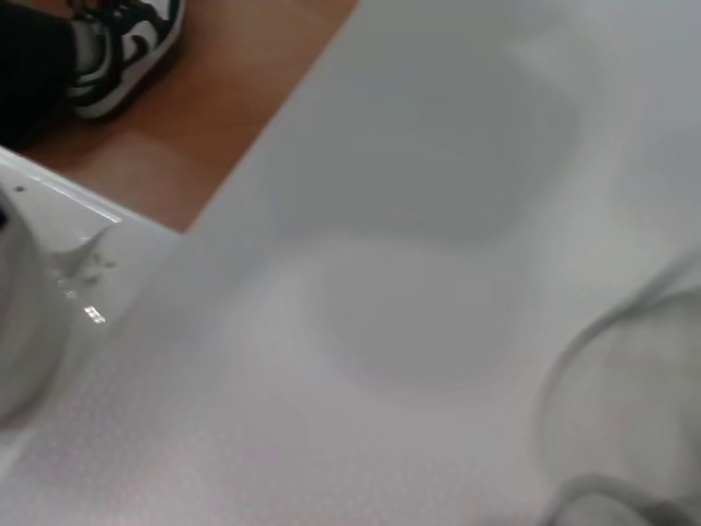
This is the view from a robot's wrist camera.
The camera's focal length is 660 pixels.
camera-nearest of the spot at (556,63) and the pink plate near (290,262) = No pink plate visible
wooden floor visible = True
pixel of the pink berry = Not found
